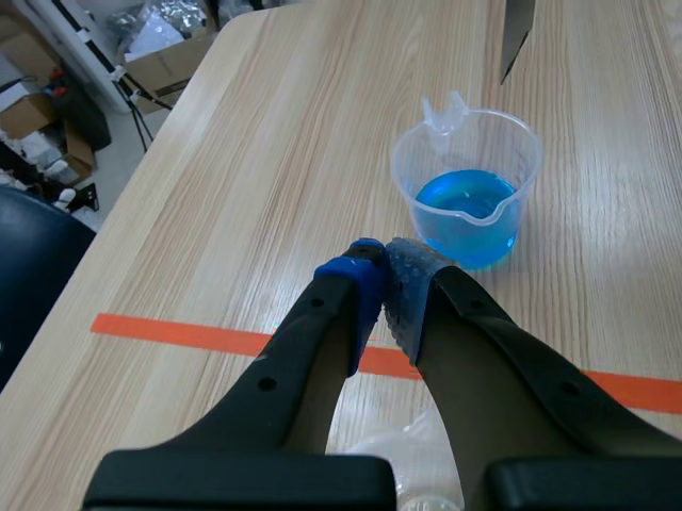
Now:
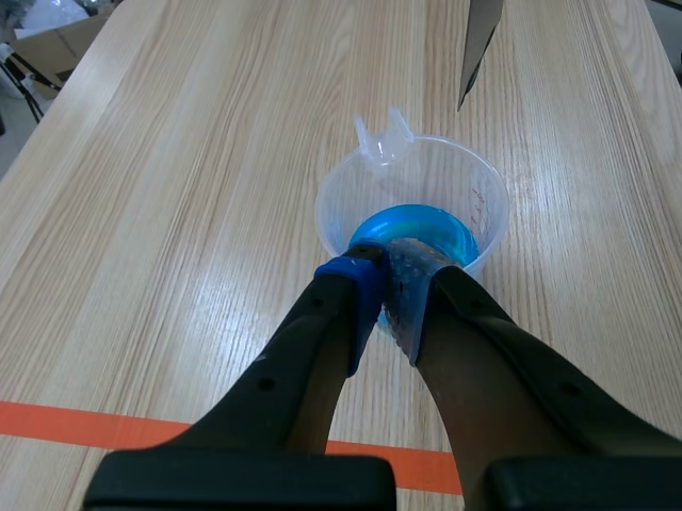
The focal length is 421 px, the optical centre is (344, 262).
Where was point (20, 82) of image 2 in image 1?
[129, 97]
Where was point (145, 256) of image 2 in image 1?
[250, 216]
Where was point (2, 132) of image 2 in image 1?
[108, 142]
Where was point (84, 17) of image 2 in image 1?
[180, 40]
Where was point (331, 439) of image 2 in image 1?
[397, 347]
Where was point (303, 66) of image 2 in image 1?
[378, 67]
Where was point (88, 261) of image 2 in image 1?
[207, 220]
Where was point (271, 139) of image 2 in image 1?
[350, 127]
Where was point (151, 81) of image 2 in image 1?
[252, 84]
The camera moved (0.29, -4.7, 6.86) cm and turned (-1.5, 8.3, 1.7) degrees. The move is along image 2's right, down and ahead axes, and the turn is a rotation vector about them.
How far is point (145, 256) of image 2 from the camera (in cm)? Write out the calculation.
Same point in image 1: (250, 216)
Lens distortion: small
Corrected for the turn = (250, 216) rotated by (1.5, -8.3, -1.7) degrees = (181, 206)
Parallax in y = 206 - 256 = -50 px
Pixels from centre = 206 - 262 = -56 px
Depth = (focal length · move down - pixels from centre · move ahead) / parallax = (421 · (-4.7) - (-56) · 6.86) / (-50) = (-1978.7 - (-384.16)) / (-50) = -1594.54 / (-50) = 31.9 cm
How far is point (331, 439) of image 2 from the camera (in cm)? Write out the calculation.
Same point in image 1: (397, 347)
Lens distortion: small
Corrected for the turn = (397, 347) rotated by (1.5, -8.3, -1.7) degrees = (338, 334)
Parallax in y = 334 - 439 = -105 px
Pixels from centre = 334 - 262 = 72 px
Depth = (focal length · move down - pixels from centre · move ahead) / parallax = (421 · (-4.7) - 72 · 6.86) / (-105) = (-1978.7 - 493.92) / (-105) = -2472.62 / (-105) = 23.5 cm
